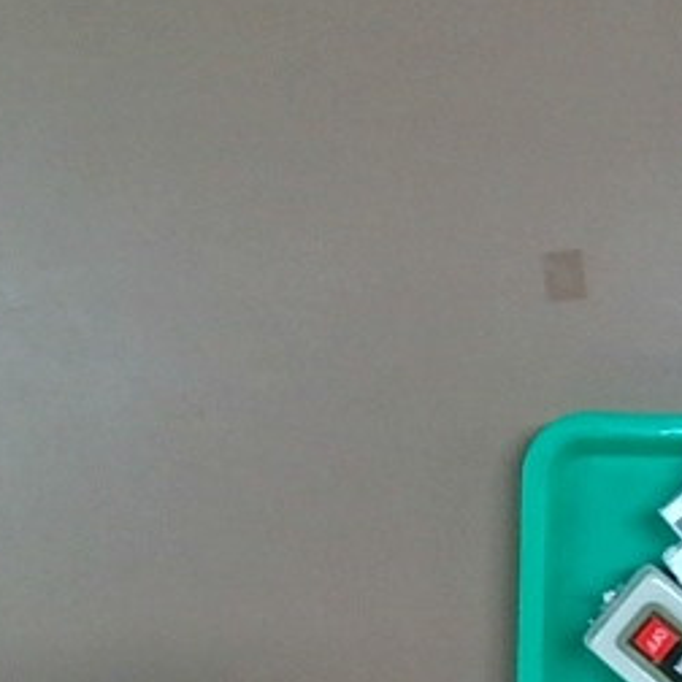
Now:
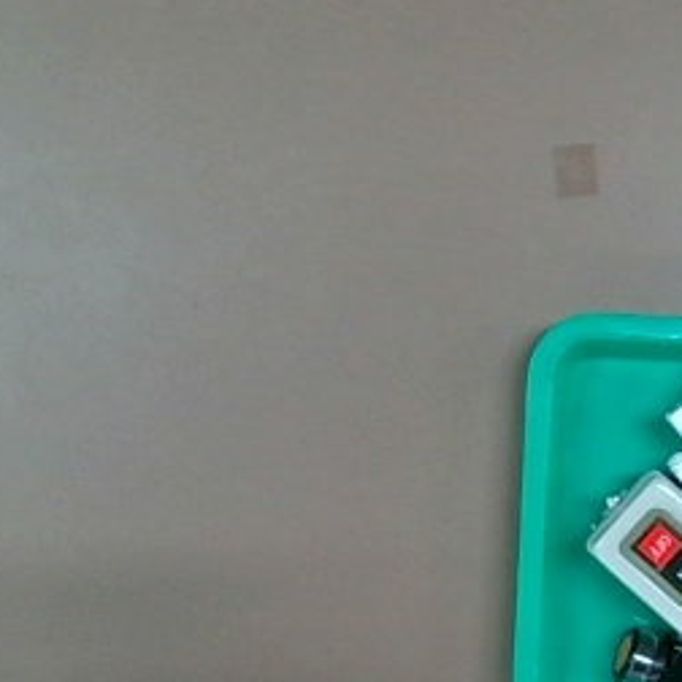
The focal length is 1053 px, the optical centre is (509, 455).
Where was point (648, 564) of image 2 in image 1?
[645, 658]
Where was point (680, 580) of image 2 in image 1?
[677, 673]
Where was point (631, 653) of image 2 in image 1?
out of view
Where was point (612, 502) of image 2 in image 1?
[609, 596]
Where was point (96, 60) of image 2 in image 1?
[104, 183]
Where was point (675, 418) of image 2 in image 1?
[667, 512]
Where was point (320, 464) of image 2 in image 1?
[322, 564]
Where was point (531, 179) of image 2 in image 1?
[522, 285]
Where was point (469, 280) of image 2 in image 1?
[464, 382]
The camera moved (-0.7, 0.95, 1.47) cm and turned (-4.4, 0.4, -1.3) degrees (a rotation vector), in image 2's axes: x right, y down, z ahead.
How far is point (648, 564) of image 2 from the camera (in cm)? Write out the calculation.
In image 1: (645, 658)
Lens distortion: small
Without the rotation = (645, 658) rotated by (4.4, -0.4, 1.3) degrees = (632, 578)
Disparity in x = 632 - 648 = -16 px
Pixels from centre = 632 - 509 = 123 px
Depth = (focal length * move right - pixels from centre * move ahead) / disparity = (1053 * (-0.7) - 123 * 1.47) / (-16) = (-737.1 - 180.81) / (-16) = -917.91 / (-16) = 57.4 cm
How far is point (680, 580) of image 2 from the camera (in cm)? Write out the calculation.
In image 1: (677, 673)
Lens distortion: small
Without the rotation = (677, 673) rotated by (4.4, -0.4, 1.3) degrees = (663, 593)
Disparity in x = 663 - 680 = -17 px
Pixels from centre = 663 - 509 = 154 px
Depth = (focal length * move right - pixels from centre * move ahead) / disparity = (1053 * (-0.7) - 154 * 1.47) / (-17) = (-737.1 - 226.38) / (-17) = -963.48 / (-17) = 56.7 cm
